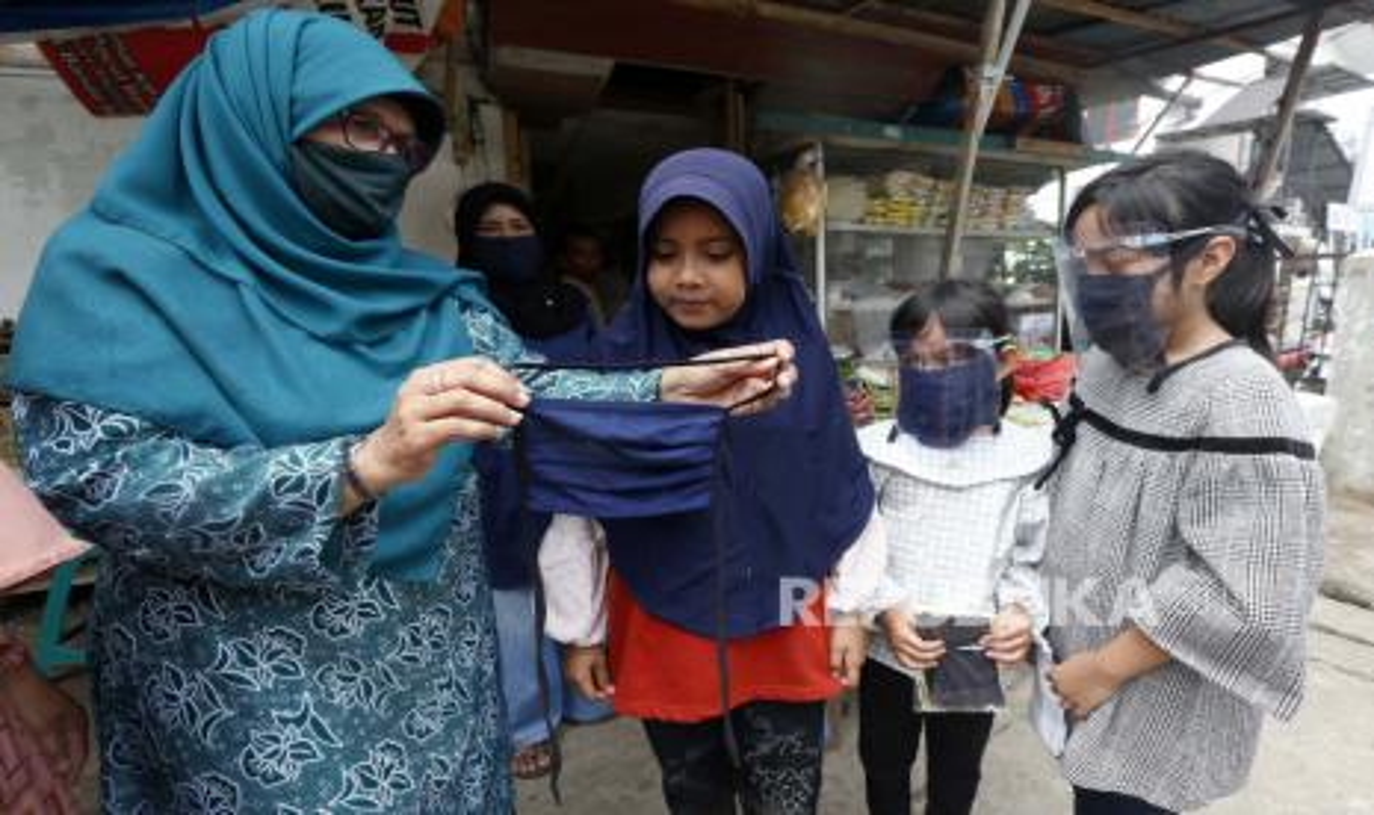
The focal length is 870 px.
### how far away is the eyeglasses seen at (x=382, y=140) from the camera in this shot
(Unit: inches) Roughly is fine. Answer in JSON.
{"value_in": 40}

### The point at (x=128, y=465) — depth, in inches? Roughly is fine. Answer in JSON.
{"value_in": 33}

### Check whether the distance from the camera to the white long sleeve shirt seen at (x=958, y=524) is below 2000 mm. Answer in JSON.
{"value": true}

